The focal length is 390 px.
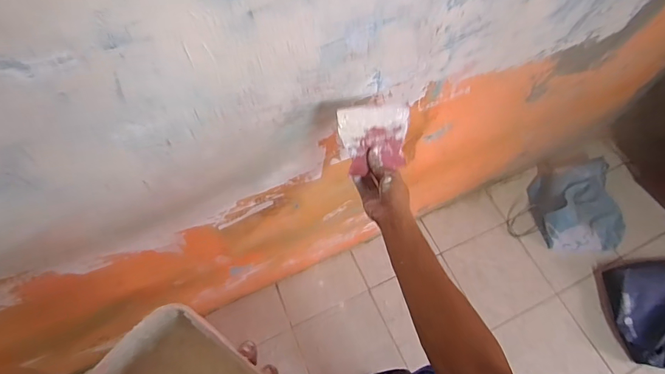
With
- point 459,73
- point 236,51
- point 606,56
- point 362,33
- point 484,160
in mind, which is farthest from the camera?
point 484,160

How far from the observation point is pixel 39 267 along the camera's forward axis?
68.4cm

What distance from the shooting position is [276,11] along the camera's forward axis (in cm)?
42.1

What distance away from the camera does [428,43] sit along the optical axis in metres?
0.582

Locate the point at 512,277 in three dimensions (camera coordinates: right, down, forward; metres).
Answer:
(0.657, 0.325, 1.415)

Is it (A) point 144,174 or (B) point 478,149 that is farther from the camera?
(B) point 478,149

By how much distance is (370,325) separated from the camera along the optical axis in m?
1.366

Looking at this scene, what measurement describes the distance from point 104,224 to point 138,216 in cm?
4.9

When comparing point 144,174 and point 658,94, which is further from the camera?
point 658,94

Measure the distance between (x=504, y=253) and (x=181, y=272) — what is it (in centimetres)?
111.1

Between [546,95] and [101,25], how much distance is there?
102.3cm

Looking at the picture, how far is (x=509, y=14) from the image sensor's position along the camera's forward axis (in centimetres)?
61.0

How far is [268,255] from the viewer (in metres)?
1.130

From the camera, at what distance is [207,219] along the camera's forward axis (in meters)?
0.771

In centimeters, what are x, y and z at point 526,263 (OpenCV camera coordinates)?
(71.2, 27.8, 141.8)

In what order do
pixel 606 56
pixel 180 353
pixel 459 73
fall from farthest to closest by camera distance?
pixel 606 56, pixel 459 73, pixel 180 353

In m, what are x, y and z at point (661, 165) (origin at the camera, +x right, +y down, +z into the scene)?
(1.226, -0.083, 1.398)

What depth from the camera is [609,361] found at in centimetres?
127.1

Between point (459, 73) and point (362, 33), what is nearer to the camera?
point (362, 33)

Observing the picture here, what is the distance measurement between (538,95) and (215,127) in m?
0.851

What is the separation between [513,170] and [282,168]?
1.100 m

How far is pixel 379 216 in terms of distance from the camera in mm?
572

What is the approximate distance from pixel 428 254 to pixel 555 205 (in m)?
1.151
